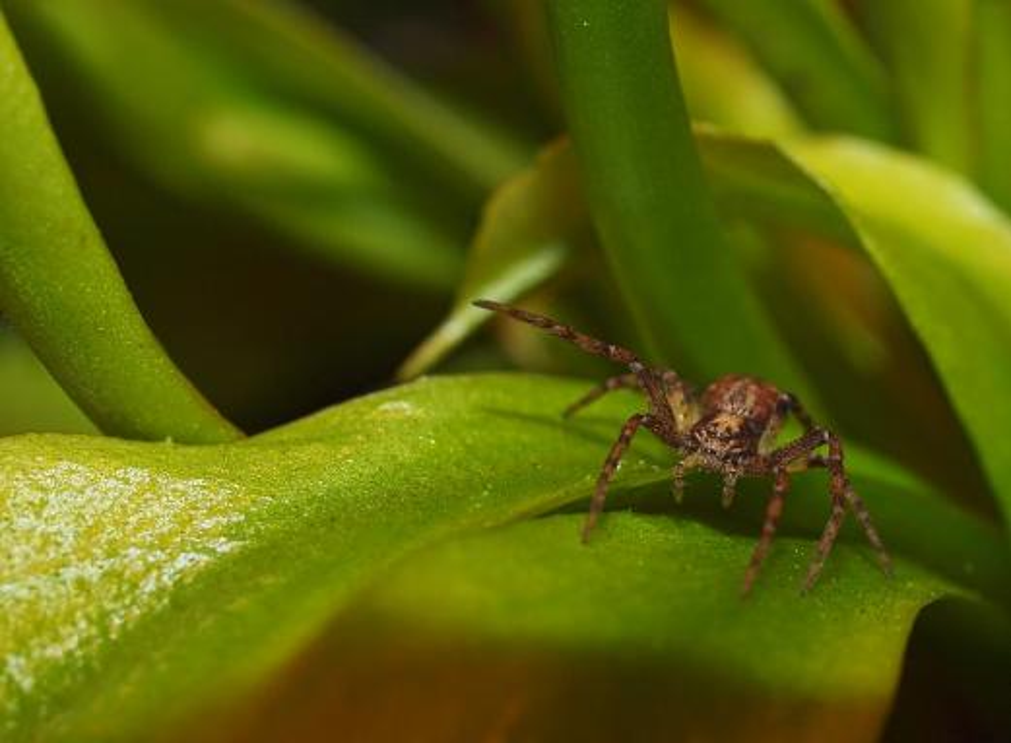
Prompt: Tell me the distance between the camera and the spider at (718, 439). Measure in cm.
Response: The spider at (718, 439) sits 6.4cm from the camera.

